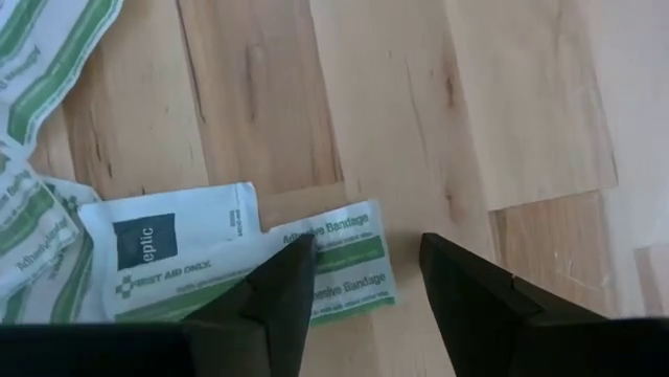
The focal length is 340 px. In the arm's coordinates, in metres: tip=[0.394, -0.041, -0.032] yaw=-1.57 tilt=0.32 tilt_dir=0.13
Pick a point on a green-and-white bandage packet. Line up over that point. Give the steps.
Green-and-white bandage packet: pixel (337, 260)
Spot straight below the gripper: (373, 246)
Offset right in the image ≈ -0.011 m
Offset up in the image ≈ -0.002 m
Image right, in the arm's axes = (cos(yaw), sin(yaw)) = (cos(-1.57), sin(-1.57)) = (0.001, -1.000)
Image up, in the arm's axes = (-sin(yaw), cos(yaw)) = (1.000, 0.001)
Move = offset right * image right + offset up * image up = -0.011 * (0.001, -1.000) + (-0.002) * (1.000, 0.001) = (-0.002, 0.011) m
New position = tip + move = (0.394, -0.041) + (-0.002, 0.011) = (0.392, -0.030) m
Length of the move = sqrt((-0.002)^2 + 0.011^2) = 0.011 m
Lined up before the move (within 0.02 m)? 0.011 < 0.02, so yes
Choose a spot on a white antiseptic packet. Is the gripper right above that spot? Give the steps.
White antiseptic packet: pixel (171, 246)
Spot straight below the gripper: (373, 246)
Offset right in the image ≈ -0.059 m
Offset up in the image ≈ 0.003 m
Image right, in the arm's axes = (cos(yaw), sin(yaw)) = (cos(-1.57), sin(-1.57)) = (0.001, -1.000)
Image up, in the arm's axes = (-sin(yaw), cos(yaw)) = (1.000, 0.001)
Move = offset right * image right + offset up * image up = -0.059 * (0.001, -1.000) + 0.003 * (1.000, 0.001) = (0.003, 0.059) m
New position = tip + move = (0.394, -0.041) + (0.003, 0.059) = (0.397, 0.018) m
Length of the move = sqrt(0.003^2 + 0.059^2) = 0.059 m
Lined up (within 0.02 m)? 0.059 >= 0.02, so no
